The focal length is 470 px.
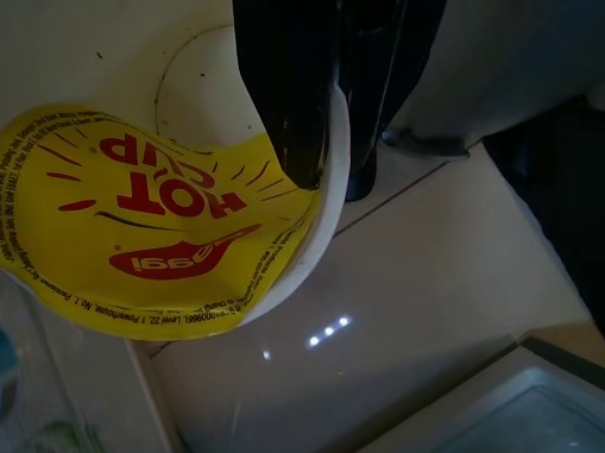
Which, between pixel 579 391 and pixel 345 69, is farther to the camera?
pixel 579 391

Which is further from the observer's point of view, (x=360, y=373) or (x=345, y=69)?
(x=360, y=373)

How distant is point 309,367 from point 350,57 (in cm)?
63.2

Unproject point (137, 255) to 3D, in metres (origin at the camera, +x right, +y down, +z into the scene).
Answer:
(-0.040, 0.007, 0.110)

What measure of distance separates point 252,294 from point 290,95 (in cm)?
3.9

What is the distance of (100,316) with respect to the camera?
8.9 centimetres

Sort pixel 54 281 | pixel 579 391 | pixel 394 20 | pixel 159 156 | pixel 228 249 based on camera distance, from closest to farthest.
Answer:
1. pixel 394 20
2. pixel 54 281
3. pixel 228 249
4. pixel 159 156
5. pixel 579 391

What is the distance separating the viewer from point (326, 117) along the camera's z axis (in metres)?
0.077

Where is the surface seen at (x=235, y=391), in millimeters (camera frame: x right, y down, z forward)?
(-96, 235, 654)

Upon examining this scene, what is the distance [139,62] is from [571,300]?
2.270 feet

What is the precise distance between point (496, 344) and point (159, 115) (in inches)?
24.76

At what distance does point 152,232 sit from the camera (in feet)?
0.394

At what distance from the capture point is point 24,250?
0.308 feet

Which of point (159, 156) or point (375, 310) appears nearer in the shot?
point (159, 156)

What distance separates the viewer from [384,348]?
2.179ft

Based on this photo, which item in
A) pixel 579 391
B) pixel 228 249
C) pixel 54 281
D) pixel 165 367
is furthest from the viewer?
pixel 165 367

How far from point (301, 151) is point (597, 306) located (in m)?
0.732

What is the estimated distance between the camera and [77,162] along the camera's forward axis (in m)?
0.123

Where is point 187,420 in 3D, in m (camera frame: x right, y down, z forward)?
(-0.165, 0.277, 0.650)

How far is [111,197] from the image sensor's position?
0.121 meters

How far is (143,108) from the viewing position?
0.170 m

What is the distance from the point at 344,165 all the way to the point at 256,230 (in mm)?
51

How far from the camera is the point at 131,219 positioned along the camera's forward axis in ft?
0.392
